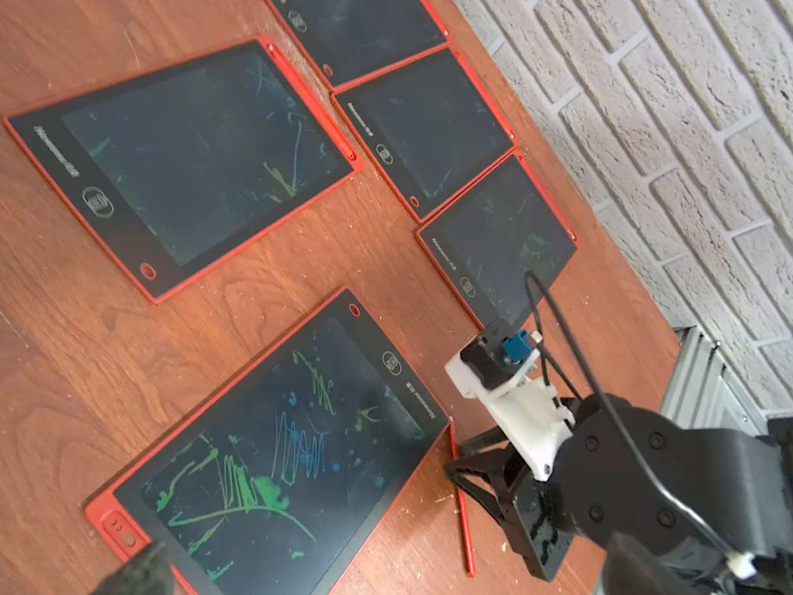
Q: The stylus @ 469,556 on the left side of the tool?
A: no
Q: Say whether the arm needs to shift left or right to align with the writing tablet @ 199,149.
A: left
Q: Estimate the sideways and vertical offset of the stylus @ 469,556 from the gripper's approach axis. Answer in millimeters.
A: right 61 mm, down 237 mm
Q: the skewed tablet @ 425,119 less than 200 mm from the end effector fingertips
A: no
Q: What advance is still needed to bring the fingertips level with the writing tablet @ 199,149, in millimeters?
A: about 287 mm
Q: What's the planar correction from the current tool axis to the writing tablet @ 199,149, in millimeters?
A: left 147 mm, up 34 mm
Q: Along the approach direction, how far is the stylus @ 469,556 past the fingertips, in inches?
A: about 6.4 in
